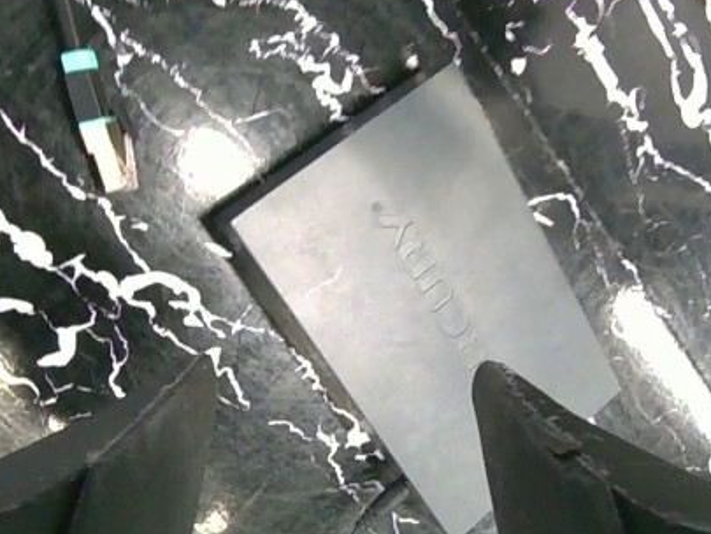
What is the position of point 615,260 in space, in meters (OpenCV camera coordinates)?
(0.120, -0.003, 0.316)

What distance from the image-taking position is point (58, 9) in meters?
0.212

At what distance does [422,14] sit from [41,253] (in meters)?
0.162

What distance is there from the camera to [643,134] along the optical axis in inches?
12.31

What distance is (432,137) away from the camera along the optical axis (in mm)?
243

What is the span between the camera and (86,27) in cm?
21.9

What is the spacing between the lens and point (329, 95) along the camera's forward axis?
0.830 feet

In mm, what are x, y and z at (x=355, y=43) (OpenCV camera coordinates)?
(0, -82, 254)

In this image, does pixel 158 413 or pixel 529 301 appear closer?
pixel 158 413

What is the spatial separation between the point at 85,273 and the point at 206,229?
43mm

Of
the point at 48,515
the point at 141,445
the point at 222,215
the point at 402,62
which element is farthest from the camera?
the point at 402,62

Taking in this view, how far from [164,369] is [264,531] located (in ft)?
0.256

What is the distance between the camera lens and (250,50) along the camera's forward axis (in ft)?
0.787

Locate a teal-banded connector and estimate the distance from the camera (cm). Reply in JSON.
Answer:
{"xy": [92, 109], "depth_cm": 21.4}

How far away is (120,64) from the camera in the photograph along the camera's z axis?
8.82 inches

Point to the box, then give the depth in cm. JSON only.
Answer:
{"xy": [430, 303], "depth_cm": 25.2}

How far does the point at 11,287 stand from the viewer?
219 millimetres

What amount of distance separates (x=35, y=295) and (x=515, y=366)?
0.178 m

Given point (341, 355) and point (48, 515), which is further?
point (341, 355)
